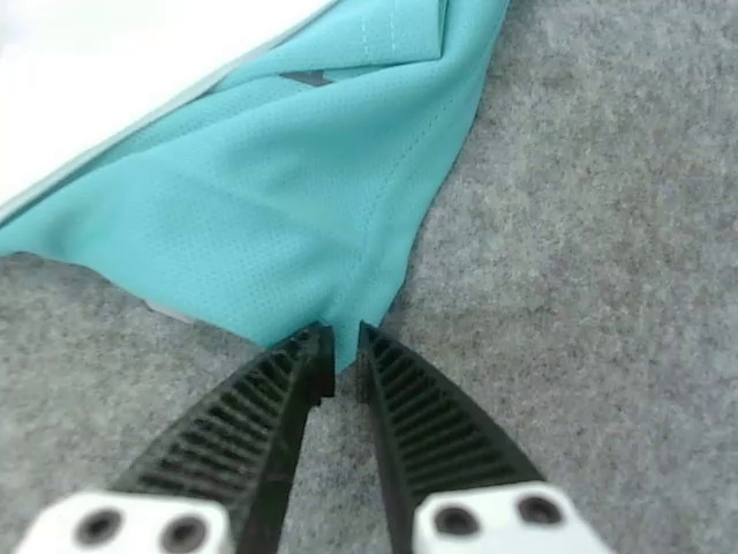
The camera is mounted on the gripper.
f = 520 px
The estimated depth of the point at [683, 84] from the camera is 0.158 m.
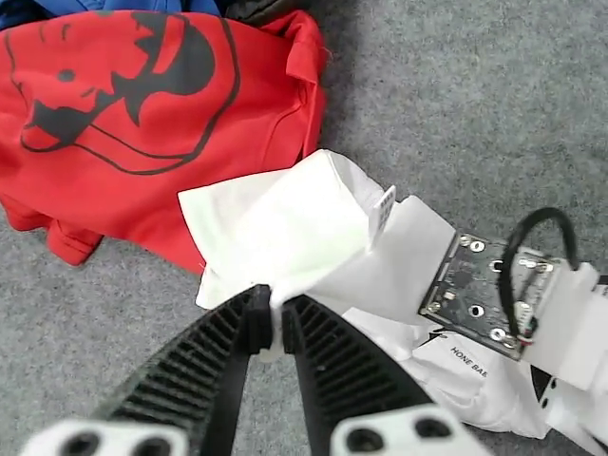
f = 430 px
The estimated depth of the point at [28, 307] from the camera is 0.311 m.
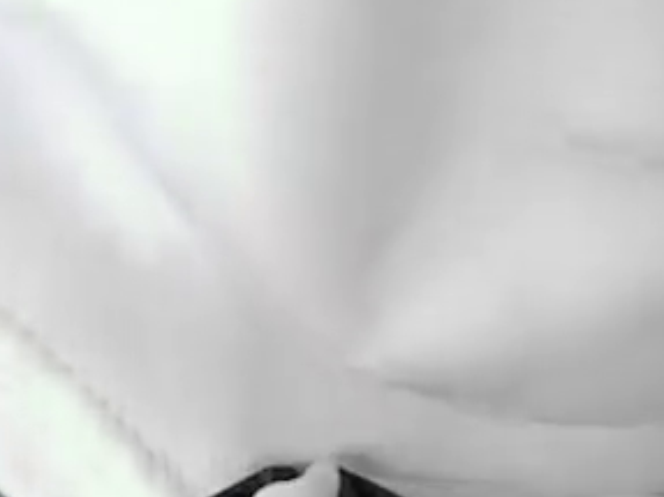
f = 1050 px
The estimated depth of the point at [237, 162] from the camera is 0.100 m.
